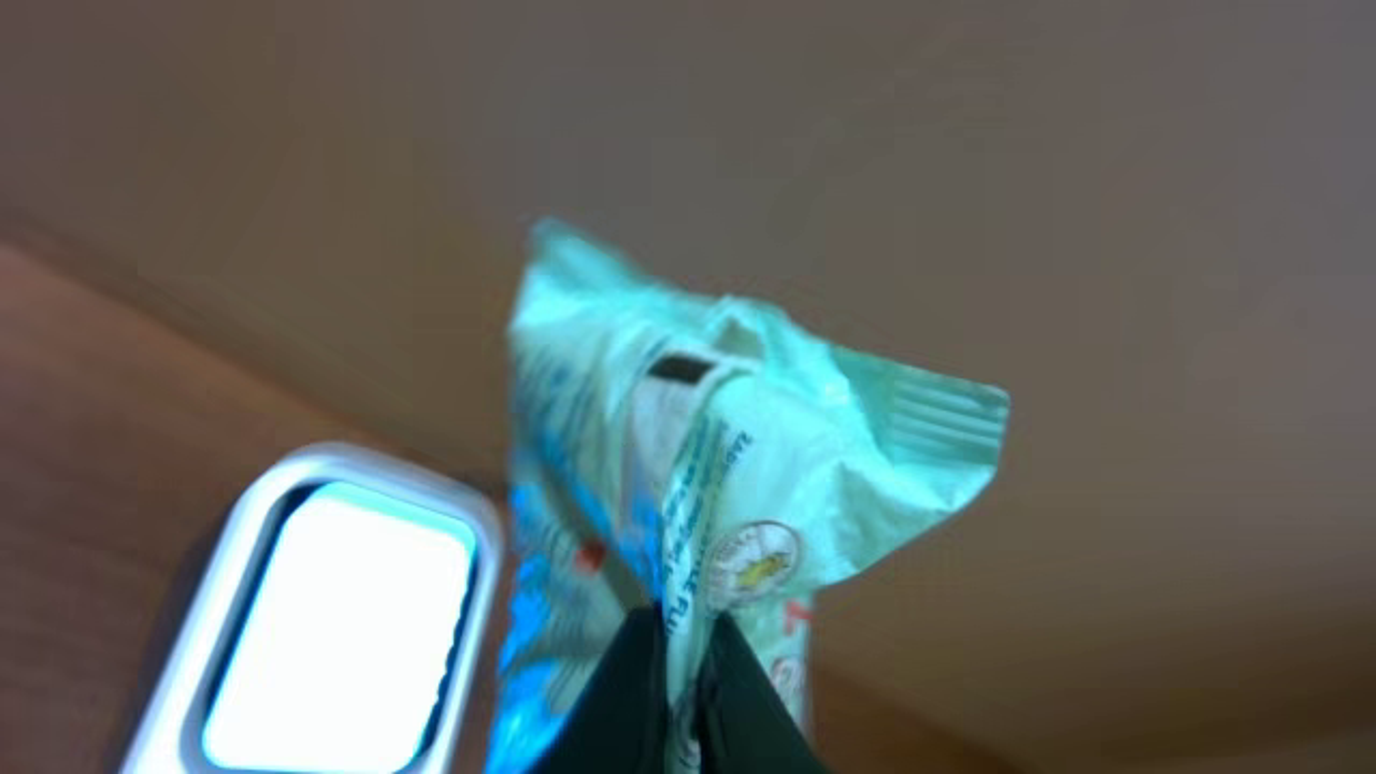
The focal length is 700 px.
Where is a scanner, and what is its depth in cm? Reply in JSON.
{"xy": [323, 624], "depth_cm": 21.4}
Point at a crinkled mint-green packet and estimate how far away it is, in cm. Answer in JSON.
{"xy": [710, 450], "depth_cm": 8.9}
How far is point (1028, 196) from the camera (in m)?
0.244
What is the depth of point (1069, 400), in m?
0.317
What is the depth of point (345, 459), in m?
0.232
